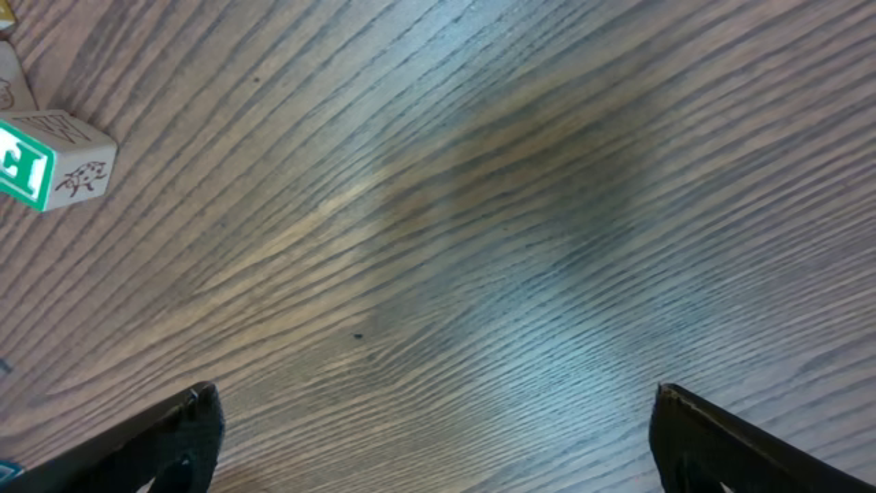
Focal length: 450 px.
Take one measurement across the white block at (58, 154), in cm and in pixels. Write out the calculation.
Actual size ≈ 4.3 cm
Opposite edges: (58, 110), (58, 206)
Size in the image = 206 − 110 = 96 px
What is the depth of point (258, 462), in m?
0.258
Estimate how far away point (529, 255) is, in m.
0.189
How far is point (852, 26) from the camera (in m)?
0.146
